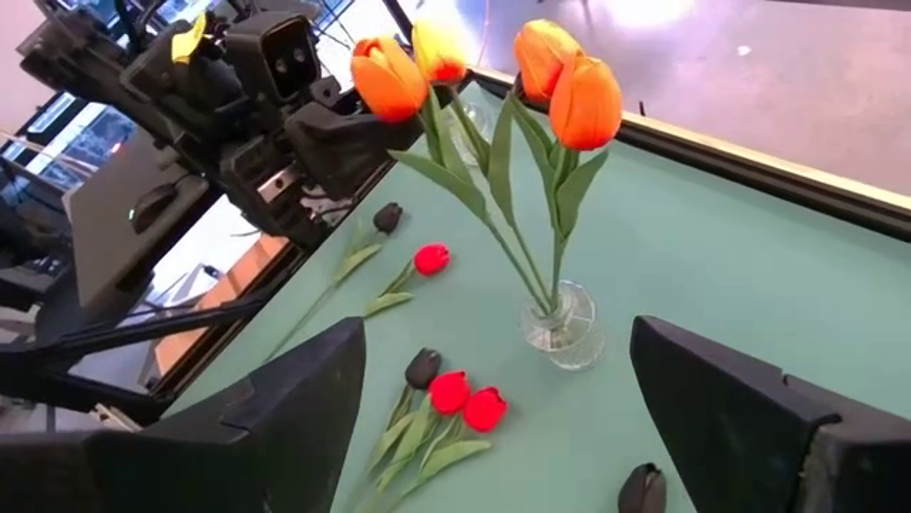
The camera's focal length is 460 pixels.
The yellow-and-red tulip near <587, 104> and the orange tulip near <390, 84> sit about 0.114 m from each other.
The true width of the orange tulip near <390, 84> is 0.035 m.
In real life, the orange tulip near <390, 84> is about 0.050 m long.
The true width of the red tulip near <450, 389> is 0.042 m.
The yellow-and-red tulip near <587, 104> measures 0.034 m across.
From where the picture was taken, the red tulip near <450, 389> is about 0.487 m away.
